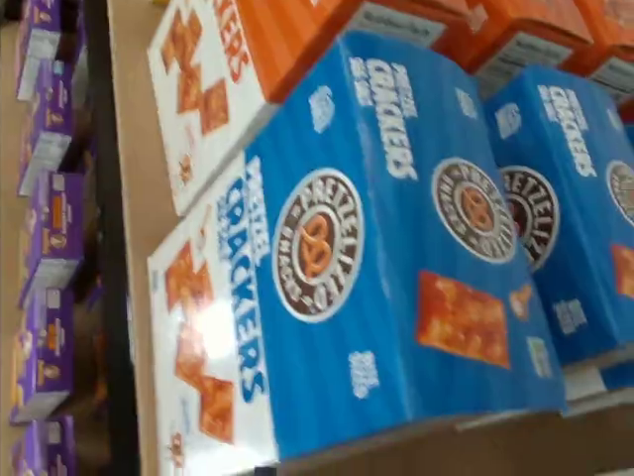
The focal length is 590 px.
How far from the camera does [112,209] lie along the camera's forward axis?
1.384 ft

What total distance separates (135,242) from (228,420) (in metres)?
0.162

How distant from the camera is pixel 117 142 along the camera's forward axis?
17.09 inches

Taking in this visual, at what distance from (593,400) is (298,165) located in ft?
1.195

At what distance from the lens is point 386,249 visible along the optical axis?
0.188m

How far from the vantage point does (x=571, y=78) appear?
0.991 ft

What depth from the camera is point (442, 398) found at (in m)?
0.171

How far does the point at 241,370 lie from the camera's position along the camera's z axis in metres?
0.254

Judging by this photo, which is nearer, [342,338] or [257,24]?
[342,338]

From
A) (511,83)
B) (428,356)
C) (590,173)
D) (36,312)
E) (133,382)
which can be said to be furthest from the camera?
(36,312)

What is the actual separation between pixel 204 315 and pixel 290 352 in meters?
0.081

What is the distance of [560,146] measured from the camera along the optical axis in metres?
0.276

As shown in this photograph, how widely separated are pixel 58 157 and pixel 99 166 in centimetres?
56.1

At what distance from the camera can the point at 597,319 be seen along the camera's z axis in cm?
24.7

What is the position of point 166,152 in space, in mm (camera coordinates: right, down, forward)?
(-109, -66, 413)

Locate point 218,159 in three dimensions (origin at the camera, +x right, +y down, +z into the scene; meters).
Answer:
(-0.062, -0.052, 0.347)

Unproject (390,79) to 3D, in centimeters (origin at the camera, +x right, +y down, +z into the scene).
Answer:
(2.4, -6.2, 22.0)

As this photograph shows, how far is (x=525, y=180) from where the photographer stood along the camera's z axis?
0.934 ft

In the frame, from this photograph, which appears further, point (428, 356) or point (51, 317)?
point (51, 317)

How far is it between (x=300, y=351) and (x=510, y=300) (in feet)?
0.249

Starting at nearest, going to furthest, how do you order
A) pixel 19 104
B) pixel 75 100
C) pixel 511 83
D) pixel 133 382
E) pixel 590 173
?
pixel 590 173 < pixel 511 83 < pixel 133 382 < pixel 75 100 < pixel 19 104

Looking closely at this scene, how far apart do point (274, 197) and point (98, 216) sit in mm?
233
